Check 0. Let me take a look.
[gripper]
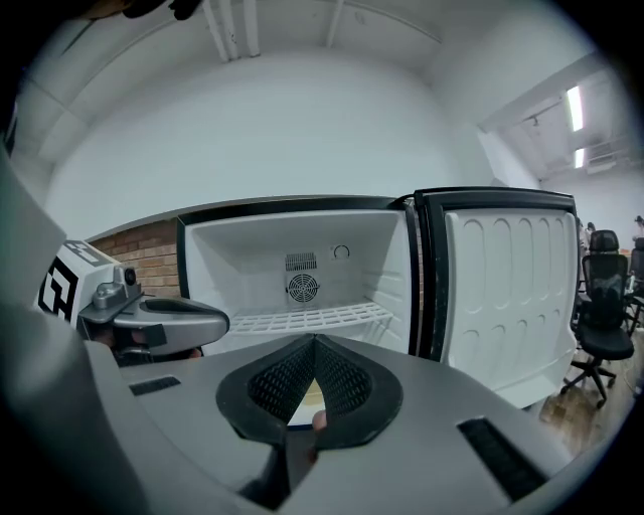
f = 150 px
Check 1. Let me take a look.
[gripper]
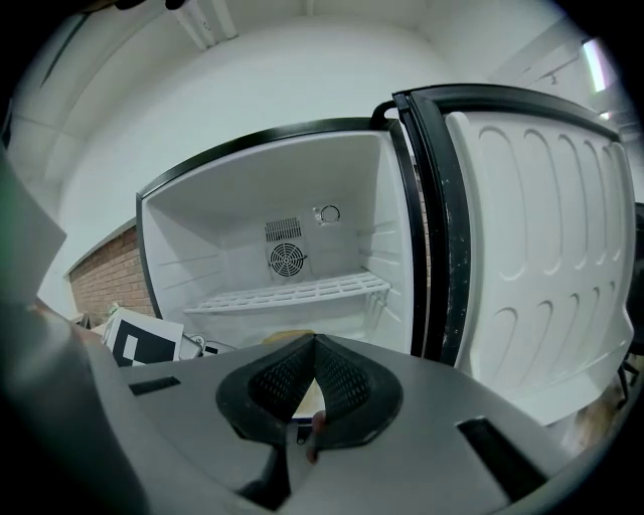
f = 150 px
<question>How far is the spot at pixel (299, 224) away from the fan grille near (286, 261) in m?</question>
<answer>approximately 0.095 metres</answer>
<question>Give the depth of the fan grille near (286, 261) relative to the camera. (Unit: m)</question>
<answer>approximately 0.371 metres</answer>
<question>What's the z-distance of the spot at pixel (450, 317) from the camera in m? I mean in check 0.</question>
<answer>approximately 0.184 metres</answer>
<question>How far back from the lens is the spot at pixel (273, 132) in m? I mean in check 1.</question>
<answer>approximately 0.145 metres</answer>
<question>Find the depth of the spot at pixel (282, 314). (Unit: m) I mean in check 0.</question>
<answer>approximately 0.354 metres</answer>
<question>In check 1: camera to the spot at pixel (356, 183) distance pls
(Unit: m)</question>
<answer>approximately 0.256 metres</answer>
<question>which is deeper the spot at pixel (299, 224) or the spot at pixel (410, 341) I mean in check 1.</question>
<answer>the spot at pixel (299, 224)</answer>
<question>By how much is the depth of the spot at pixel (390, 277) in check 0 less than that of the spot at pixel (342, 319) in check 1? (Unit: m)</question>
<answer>0.102 metres</answer>
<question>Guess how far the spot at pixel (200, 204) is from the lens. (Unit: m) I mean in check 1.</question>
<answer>approximately 0.230 metres</answer>
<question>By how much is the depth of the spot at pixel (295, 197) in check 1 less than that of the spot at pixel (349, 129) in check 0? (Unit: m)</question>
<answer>0.373 metres</answer>
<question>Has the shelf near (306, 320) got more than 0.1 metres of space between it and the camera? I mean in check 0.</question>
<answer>yes</answer>
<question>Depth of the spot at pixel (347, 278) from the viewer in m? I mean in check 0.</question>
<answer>approximately 0.448 metres</answer>
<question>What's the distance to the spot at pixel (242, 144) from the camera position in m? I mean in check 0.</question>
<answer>approximately 0.598 metres</answer>
